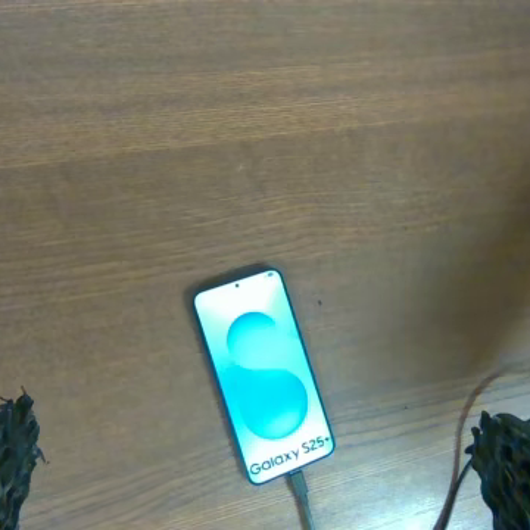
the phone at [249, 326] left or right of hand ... left
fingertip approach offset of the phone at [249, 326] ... 246 mm
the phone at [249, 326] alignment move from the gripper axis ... 12 mm left / 135 mm down
